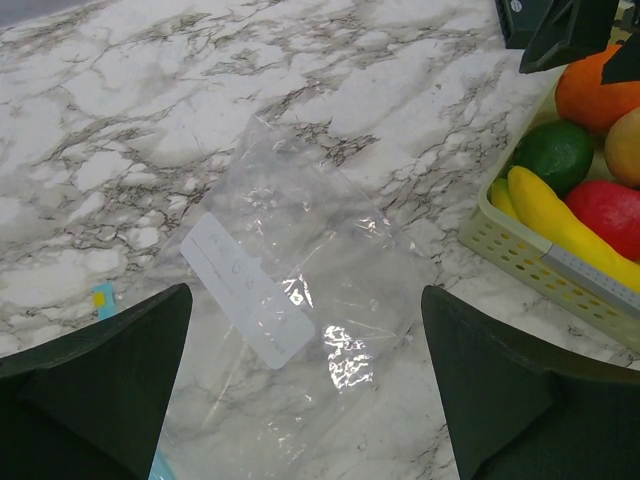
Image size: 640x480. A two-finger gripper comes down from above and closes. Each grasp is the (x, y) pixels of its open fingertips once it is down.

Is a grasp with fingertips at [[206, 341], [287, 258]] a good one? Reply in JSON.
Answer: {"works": true}

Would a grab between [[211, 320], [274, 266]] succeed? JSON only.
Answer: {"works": true}

